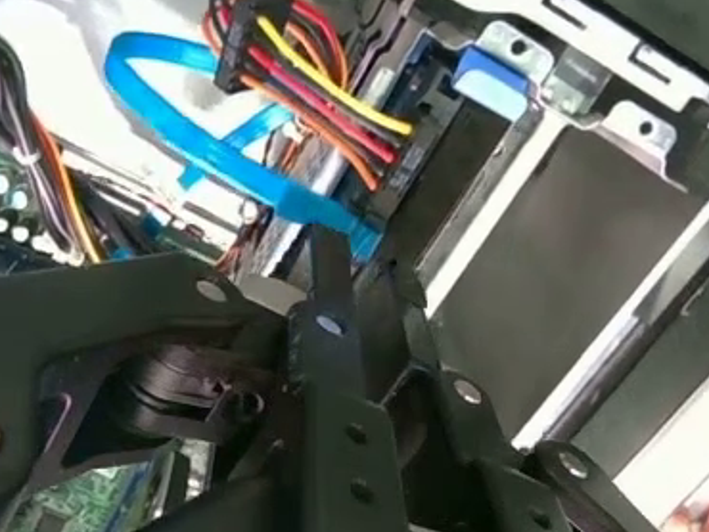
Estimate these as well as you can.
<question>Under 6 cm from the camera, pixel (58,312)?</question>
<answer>No</answer>
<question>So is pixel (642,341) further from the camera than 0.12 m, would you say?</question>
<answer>Yes</answer>
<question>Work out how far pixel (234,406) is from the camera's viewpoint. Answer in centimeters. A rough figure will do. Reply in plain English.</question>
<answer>The camera is separated from pixel (234,406) by 11 cm.</answer>
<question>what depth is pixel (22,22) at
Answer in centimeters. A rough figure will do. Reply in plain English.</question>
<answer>In this image, the depth of pixel (22,22) is roughly 31 cm.</answer>
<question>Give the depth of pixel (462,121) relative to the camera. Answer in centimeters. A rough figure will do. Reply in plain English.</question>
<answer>Seen from the camera, pixel (462,121) lies at a depth of 18 cm.</answer>
